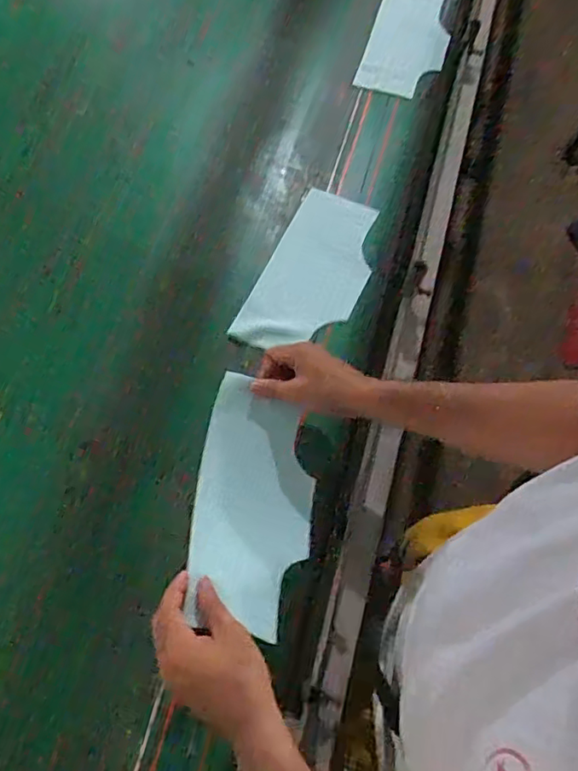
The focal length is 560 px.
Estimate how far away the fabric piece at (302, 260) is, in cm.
81.8
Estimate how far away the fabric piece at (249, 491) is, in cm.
61.0
